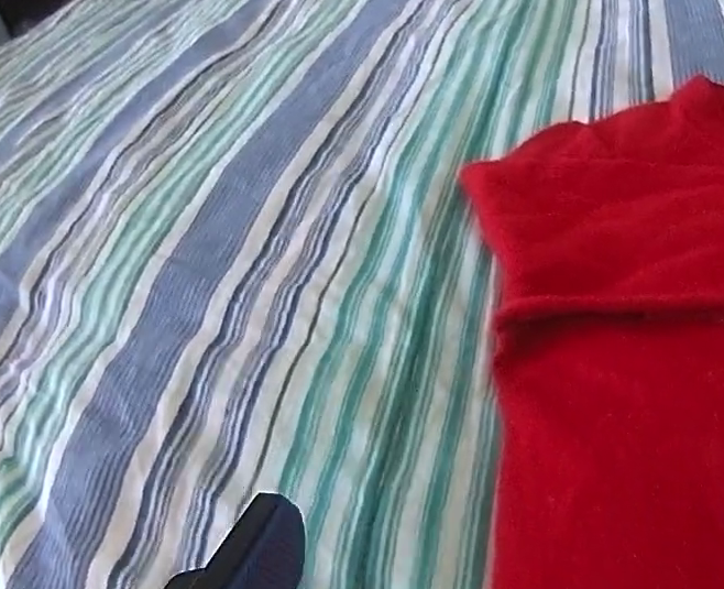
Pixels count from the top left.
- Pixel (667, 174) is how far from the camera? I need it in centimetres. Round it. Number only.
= 35
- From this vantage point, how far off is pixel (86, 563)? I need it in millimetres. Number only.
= 290
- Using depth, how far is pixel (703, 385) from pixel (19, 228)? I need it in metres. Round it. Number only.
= 0.54
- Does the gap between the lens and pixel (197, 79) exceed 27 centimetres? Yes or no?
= yes
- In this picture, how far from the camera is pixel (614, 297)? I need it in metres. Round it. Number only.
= 0.30
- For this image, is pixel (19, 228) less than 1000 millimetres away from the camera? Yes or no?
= yes
